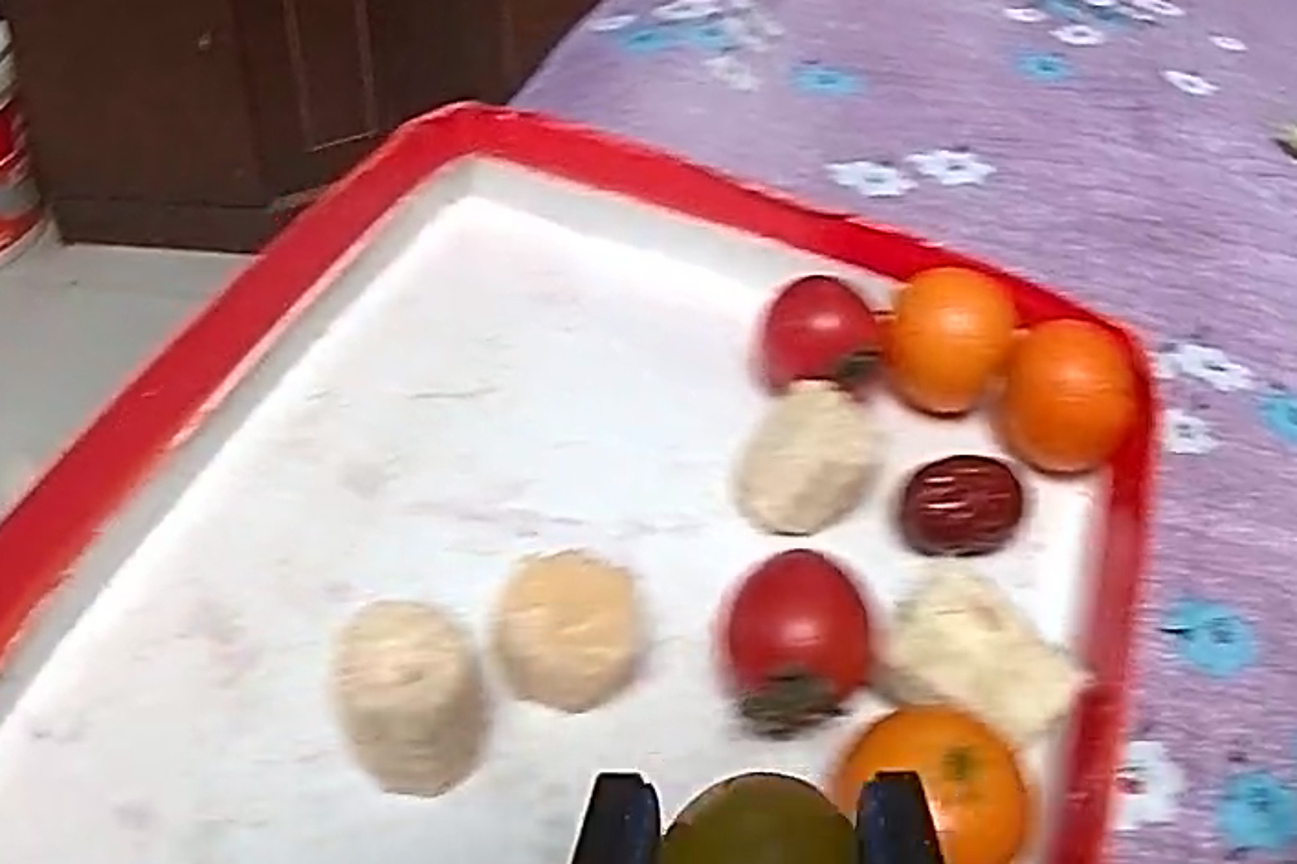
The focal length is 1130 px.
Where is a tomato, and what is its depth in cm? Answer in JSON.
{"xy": [793, 633], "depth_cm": 19.8}
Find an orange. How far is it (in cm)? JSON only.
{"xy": [976, 791], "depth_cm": 17.5}
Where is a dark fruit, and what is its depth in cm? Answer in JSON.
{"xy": [967, 501], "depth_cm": 24.0}
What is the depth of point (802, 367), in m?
0.256
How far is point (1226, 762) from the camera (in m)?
0.227
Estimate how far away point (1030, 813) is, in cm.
18.4
